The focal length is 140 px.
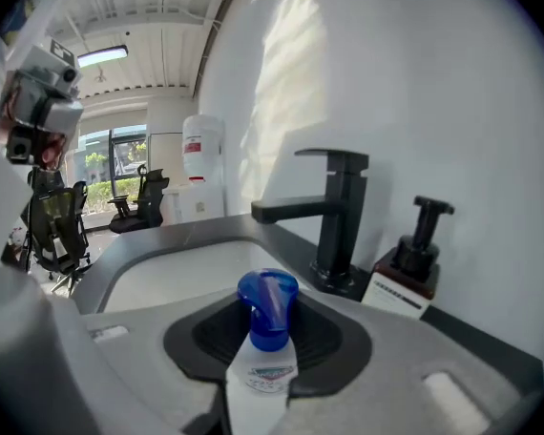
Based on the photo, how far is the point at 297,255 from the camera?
0.28 metres

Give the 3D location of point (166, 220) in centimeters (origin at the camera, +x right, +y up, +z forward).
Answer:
(-132.5, -4.6, 157.3)

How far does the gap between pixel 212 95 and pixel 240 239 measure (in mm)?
1499

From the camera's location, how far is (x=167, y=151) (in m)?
2.19

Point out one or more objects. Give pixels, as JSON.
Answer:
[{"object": "dark pump dispenser", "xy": [410, 261]}]

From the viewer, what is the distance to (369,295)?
129mm

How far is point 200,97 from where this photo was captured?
1750 mm

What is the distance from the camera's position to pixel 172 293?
243 mm

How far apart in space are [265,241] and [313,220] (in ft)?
0.40

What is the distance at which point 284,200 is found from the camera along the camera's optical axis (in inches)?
6.01

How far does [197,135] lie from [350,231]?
0.96 m

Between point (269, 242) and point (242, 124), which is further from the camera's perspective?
point (242, 124)

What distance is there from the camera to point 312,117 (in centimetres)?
26.5

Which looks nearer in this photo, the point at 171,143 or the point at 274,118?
the point at 274,118

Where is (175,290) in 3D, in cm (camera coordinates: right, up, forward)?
(-20.1, -15.3, 24.9)

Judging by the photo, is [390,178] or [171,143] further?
[171,143]

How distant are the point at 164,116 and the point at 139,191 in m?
1.70

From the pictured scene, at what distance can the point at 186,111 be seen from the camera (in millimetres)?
2245
